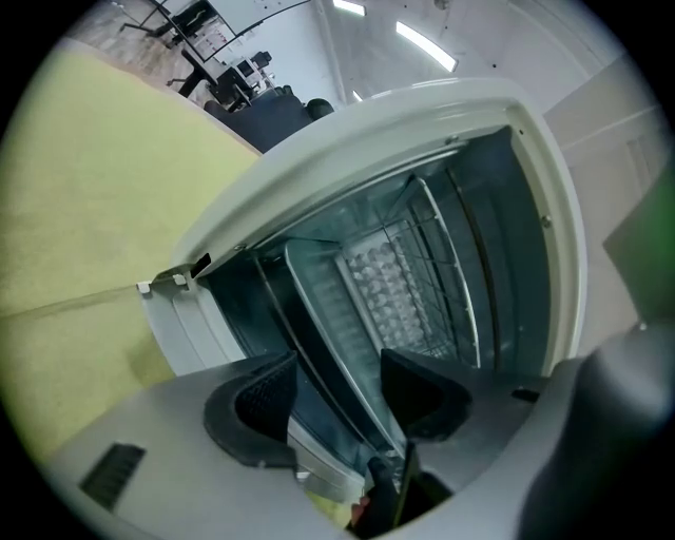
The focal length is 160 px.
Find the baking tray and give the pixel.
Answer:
[322, 301]

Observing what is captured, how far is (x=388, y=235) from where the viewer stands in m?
0.299

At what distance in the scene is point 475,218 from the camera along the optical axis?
0.102 metres

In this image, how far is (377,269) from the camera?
1.023ft

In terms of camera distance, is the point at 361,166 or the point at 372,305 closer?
the point at 361,166

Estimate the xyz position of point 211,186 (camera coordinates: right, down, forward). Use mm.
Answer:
(-168, -114, 162)

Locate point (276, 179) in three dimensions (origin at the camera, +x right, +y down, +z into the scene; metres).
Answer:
(-0.026, -0.038, 0.058)

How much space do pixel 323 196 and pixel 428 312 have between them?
1.086ft

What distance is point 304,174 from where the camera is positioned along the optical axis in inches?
2.30

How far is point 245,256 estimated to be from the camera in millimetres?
100

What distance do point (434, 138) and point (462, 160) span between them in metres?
0.056

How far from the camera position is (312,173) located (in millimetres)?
59

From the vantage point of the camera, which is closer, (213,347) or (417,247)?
(213,347)

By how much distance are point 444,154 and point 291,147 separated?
79 mm

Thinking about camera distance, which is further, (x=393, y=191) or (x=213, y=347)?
(x=393, y=191)

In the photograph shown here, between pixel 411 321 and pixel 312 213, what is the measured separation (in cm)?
31.6

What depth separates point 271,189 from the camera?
0.060 metres

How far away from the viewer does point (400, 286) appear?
0.309 m
